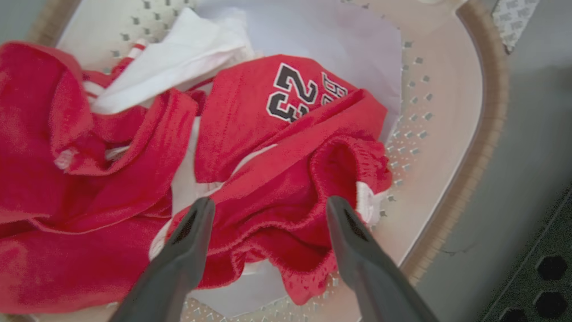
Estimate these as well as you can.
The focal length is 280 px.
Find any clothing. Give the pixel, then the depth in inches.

(x=252, y=97), 6.6 inches

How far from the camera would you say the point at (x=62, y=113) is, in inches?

Estimated at 5.5 inches.

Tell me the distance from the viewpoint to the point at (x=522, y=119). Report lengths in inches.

I'd estimate 12.5 inches.

